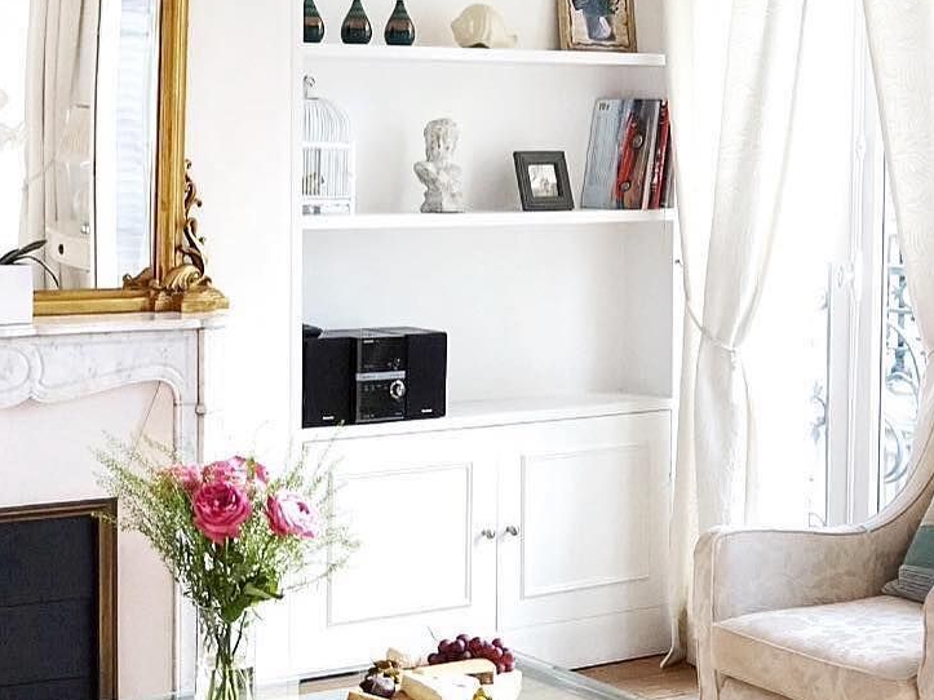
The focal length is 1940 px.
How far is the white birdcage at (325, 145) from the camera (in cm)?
513.7
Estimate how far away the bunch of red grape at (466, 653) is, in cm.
352.1
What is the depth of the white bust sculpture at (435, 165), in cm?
534.4
